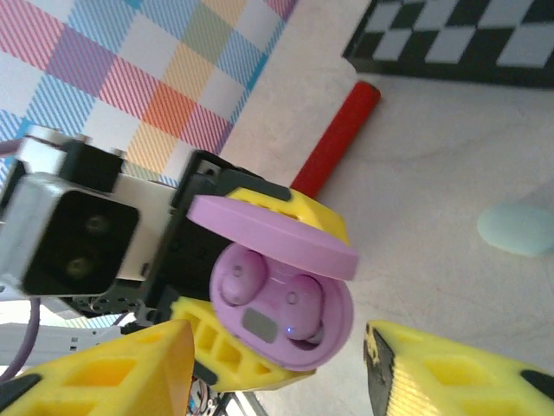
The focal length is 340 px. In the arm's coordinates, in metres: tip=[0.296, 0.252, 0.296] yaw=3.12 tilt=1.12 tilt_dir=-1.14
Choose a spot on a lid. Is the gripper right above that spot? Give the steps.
Lid: pixel (268, 234)
Going straight down, the gripper lands at: (339, 345)
Offset right in the image ≈ 0.007 m, after correcting for the viewing angle (in raw pixels, the point is left of the landing spot)
Offset up in the image ≈ 0.025 m
Image right, in the arm's axes = (cos(yaw), sin(yaw)) = (cos(3.12), sin(3.12)) = (-1.000, 0.022)
Image up, in the arm's axes = (-sin(yaw), cos(yaw)) = (-0.022, -1.000)
Move = offset right * image right + offset up * image up = 0.007 * (-1.000, 0.022) + 0.025 * (-0.022, -1.000) = (-0.008, -0.025) m
New position = tip + move = (0.296, 0.252) + (-0.008, -0.025) = (0.288, 0.227) m
Distance to move = sqrt((-0.008)^2 + (-0.025)^2) = 0.026 m
Lined up (within 0.02 m)? 0.026 >= 0.02, so no
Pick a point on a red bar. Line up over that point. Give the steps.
Red bar: pixel (333, 139)
Going straight down, the gripper lands at: (339, 345)
Offset right in the image ≈ -0.121 m
Offset up in the image ≈ 0.287 m
Image right, in the arm's axes = (cos(yaw), sin(yaw)) = (cos(3.12), sin(3.12)) = (-1.000, 0.022)
Image up, in the arm's axes = (-sin(yaw), cos(yaw)) = (-0.022, -1.000)
Move = offset right * image right + offset up * image up = -0.121 * (-1.000, 0.022) + 0.287 * (-0.022, -1.000) = (0.115, -0.290) m
New position = tip + move = (0.296, 0.252) + (0.115, -0.290) = (0.411, -0.038) m
Distance to move = sqrt(0.115^2 + (-0.290)^2) = 0.312 m
Lined up before moving (within 0.02 m)? 0.312 >= 0.02, so no
